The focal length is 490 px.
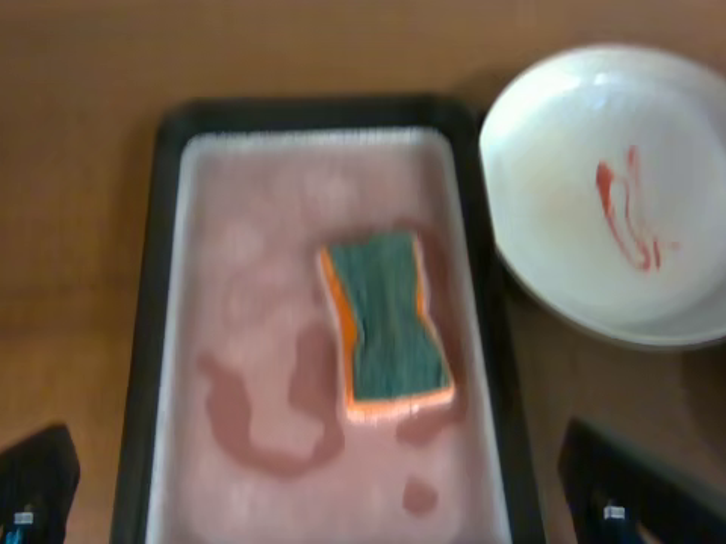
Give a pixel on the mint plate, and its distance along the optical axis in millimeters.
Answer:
(623,191), 323 millimeters

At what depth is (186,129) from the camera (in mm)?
306

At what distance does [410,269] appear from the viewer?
0.281m

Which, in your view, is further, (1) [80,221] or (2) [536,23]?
(2) [536,23]

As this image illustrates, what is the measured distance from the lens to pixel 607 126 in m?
0.334

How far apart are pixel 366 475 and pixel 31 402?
190mm

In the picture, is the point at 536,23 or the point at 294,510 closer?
the point at 294,510

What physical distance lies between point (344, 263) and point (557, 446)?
14.9cm

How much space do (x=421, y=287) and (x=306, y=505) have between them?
131 millimetres

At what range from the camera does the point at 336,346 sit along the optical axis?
0.275 m

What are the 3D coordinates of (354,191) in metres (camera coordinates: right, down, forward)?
(-0.006, -0.051, 0.313)

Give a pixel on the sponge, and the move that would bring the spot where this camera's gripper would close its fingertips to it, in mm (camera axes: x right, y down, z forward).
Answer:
(389,321), offset (23, -8, 171)

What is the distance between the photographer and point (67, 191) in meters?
0.311

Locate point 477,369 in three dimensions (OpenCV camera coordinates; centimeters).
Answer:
(6.2, 5.3, 27.4)

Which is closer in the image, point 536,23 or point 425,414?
point 425,414

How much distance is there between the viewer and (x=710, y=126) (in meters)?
0.332

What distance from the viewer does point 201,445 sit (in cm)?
25.0

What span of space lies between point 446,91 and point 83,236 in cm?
26.7

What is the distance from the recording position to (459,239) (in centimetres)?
30.3
